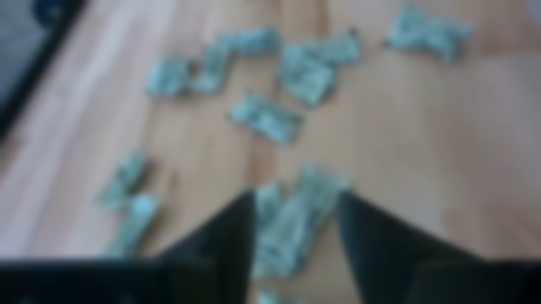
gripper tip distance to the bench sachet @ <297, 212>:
4.2 cm
